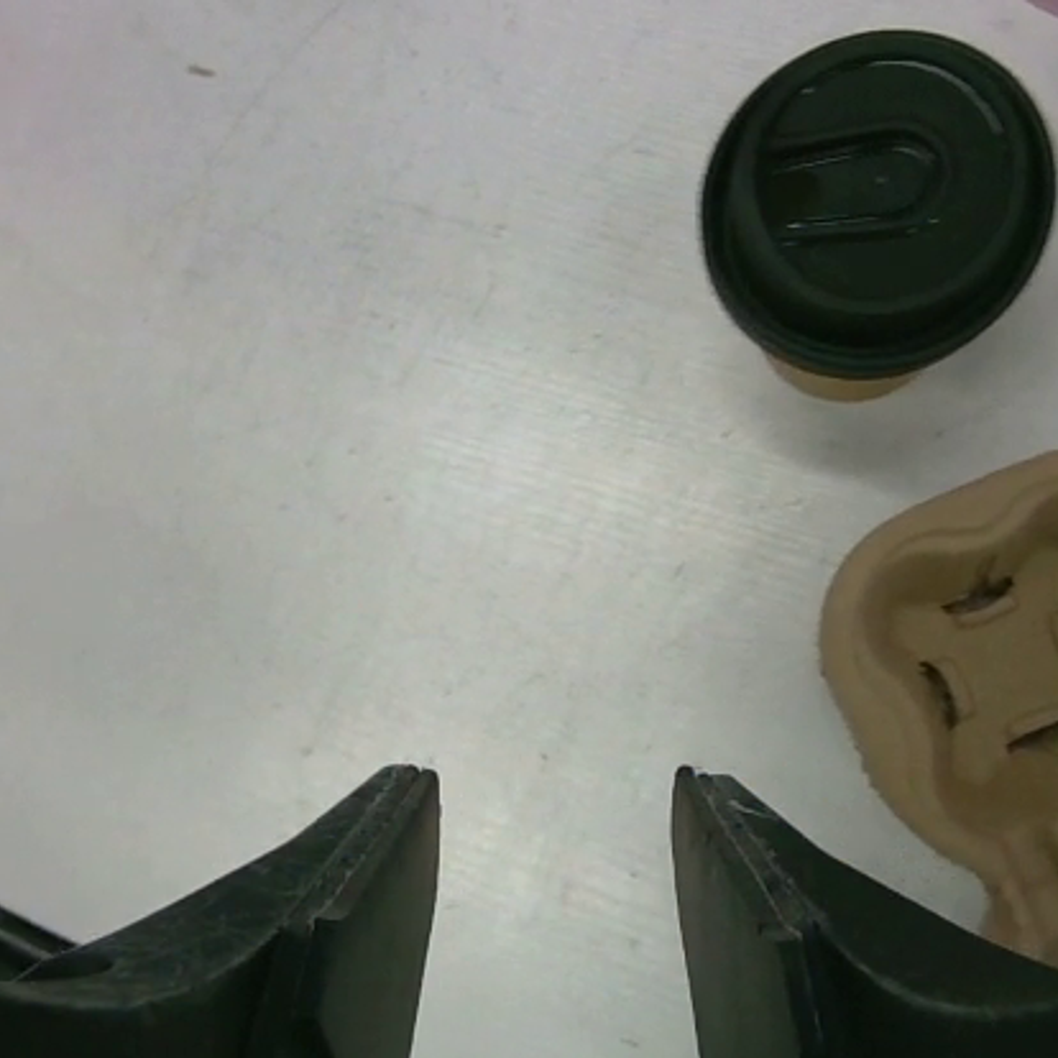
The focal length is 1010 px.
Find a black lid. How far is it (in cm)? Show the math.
Pixel: (882, 177)
Edge pixels: (718, 294), (1036, 113)
Size in the image = √((1036 - 718)² + (294 - 113)²) = 366 px
Real size ≈ 8.8 cm
Depth = focal length · real size / size in the image = 1010 · 8.8 / 366 = 24.3 cm
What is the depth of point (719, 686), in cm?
35.1
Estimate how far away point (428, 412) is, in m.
0.377
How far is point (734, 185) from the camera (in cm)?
25.3
